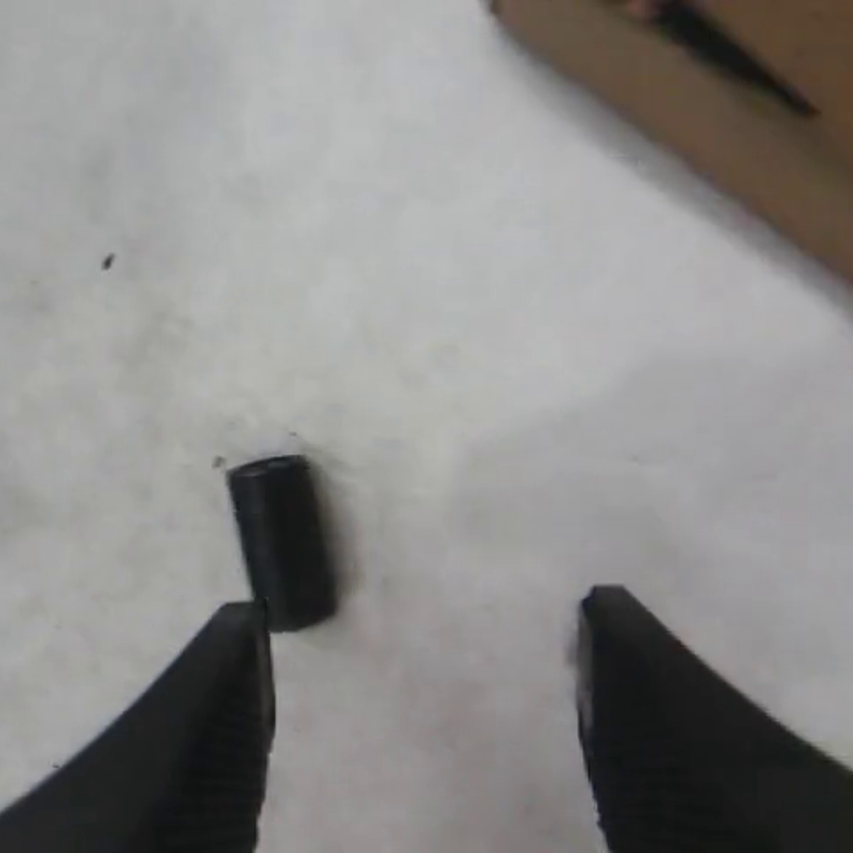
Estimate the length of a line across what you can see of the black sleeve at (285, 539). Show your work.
True size ≈ 3.6 cm
Endpoints: (268, 459), (305, 627)
Size in the image = √((305 - 268)² + (627 - 459)²) = 172 px
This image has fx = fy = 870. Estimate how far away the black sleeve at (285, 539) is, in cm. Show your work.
Distance = focal length · true size / size in the image = 870 · 3.6 / 172 = 18.2 cm
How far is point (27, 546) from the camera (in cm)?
20.2
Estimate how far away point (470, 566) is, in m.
0.193
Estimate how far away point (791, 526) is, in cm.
18.6
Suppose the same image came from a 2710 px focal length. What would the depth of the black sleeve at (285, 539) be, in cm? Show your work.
Distance = focal length · true size / size in the image = 2710 · 3.6 / 172 = 56.7 cm
